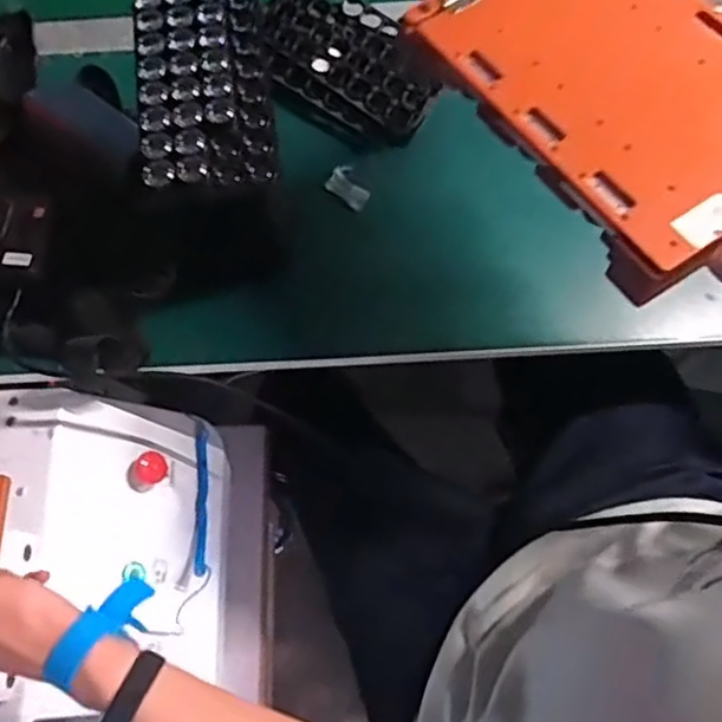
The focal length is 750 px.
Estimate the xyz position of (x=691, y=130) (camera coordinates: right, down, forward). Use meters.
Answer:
(0.194, -0.136, 0.443)

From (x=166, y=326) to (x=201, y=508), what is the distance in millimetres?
189

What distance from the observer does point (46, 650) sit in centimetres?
41.6

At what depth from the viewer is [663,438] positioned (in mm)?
687

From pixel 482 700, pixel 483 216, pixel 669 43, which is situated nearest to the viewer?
pixel 669 43

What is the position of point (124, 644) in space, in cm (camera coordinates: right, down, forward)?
(-13.8, 16.4, 43.2)

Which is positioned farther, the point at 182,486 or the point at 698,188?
the point at 182,486

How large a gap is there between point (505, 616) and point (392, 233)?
1.095 feet

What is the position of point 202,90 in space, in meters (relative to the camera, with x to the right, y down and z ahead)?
(-0.117, -0.199, 0.540)

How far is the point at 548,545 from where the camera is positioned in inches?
22.73

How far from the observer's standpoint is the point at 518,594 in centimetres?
56.6

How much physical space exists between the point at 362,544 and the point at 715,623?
1.366 feet

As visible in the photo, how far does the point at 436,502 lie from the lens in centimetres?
69.6

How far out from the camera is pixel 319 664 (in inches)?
46.66

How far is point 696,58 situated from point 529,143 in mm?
116

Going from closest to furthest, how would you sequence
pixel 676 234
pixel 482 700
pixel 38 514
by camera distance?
pixel 676 234
pixel 482 700
pixel 38 514

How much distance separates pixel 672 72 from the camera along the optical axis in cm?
46.2

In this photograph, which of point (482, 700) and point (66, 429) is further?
point (66, 429)

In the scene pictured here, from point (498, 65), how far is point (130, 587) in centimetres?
40.2

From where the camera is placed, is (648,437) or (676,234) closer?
(676,234)

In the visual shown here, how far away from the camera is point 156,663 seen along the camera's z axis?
17.57 inches

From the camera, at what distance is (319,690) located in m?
1.17

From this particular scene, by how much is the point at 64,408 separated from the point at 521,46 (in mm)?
461
